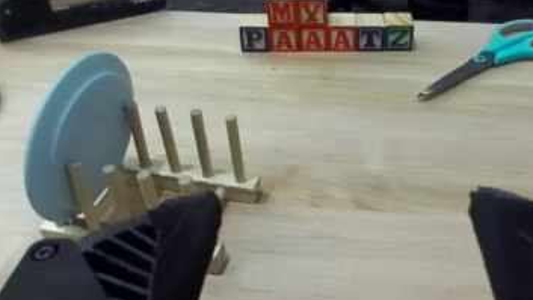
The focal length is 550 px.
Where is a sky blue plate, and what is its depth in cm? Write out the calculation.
Location: (79, 133)
Opposite edges: (40, 216), (119, 58)
Size in pixels = sqrt((119 - 40)^2 + (216 - 58)^2) = 177 px
True size: about 11.0 cm
Depth = focal length * true size / size in pixels = 550 * 11.0 / 177 = 34.2 cm
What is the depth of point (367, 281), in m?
0.35
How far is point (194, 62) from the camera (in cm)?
56.0
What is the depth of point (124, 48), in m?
0.58
